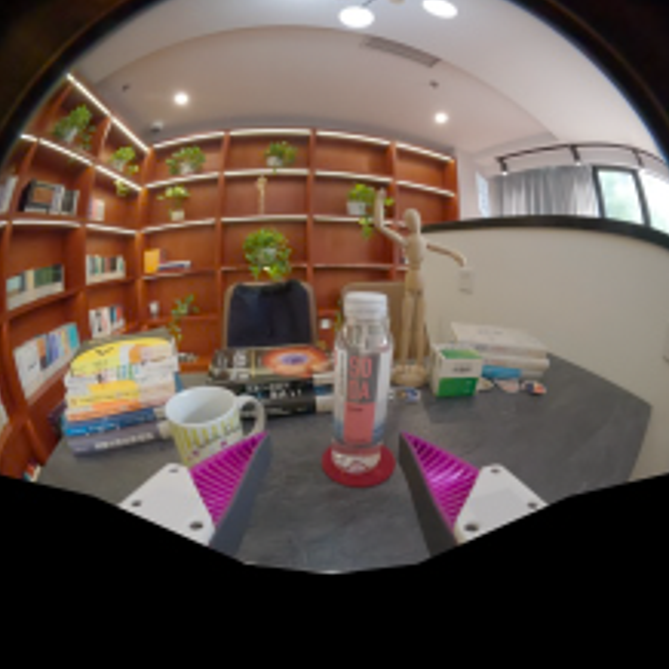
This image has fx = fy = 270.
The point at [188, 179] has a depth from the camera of 1.88m.
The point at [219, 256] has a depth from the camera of 2.15m.
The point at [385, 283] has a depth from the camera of 1.15m.
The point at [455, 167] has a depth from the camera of 2.42m.
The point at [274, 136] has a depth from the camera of 2.04m.
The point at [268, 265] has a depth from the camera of 2.19m.
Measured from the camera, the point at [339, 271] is 2.61m away.
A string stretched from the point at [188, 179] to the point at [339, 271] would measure 1.76m.
